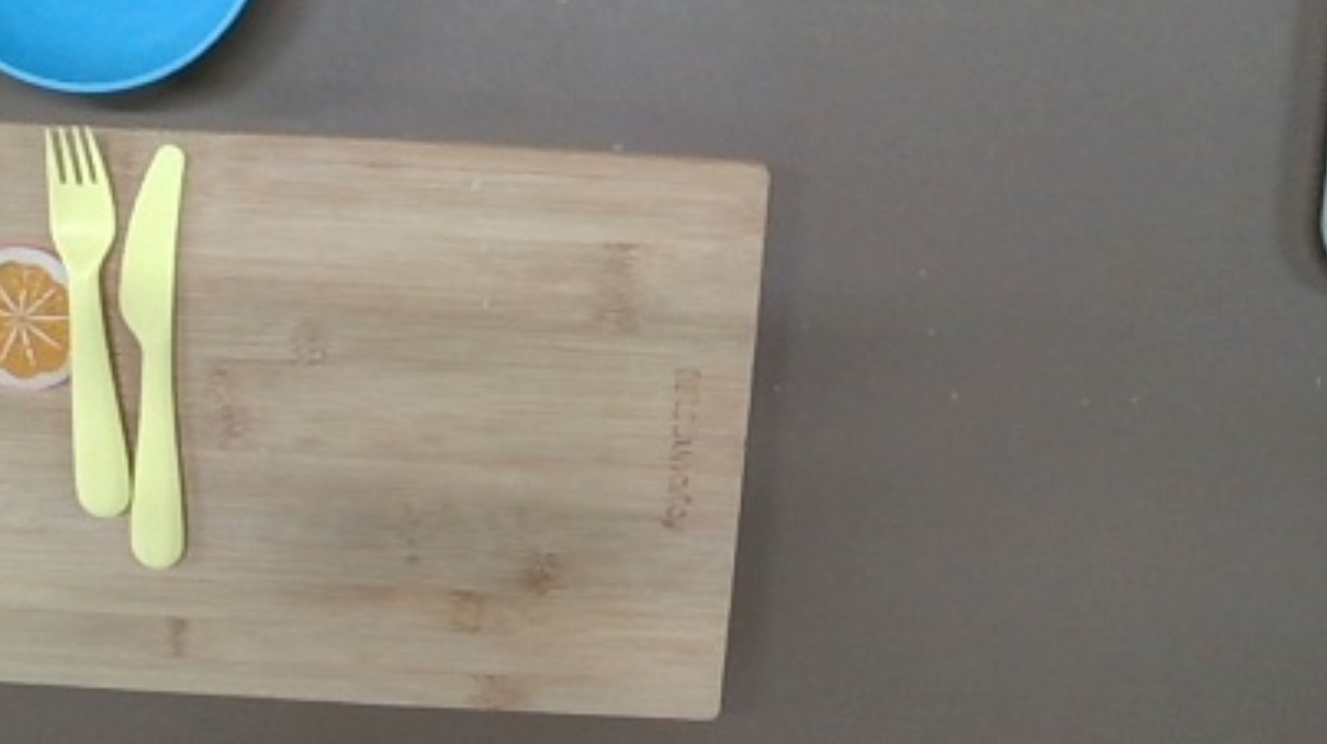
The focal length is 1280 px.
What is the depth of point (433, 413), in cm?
51.7
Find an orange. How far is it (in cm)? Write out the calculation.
Location: (11, 317)
Endpoints: (11, 248), (11, 386)
Apparent span = 386 − 248 = 138 px
Physical span ≈ 5.6 cm
Depth = focal length × physical span ÷ apparent span = 1280 × 5.6 ÷ 138 = 51.9 cm
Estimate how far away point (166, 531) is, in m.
0.522
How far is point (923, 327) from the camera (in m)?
0.521
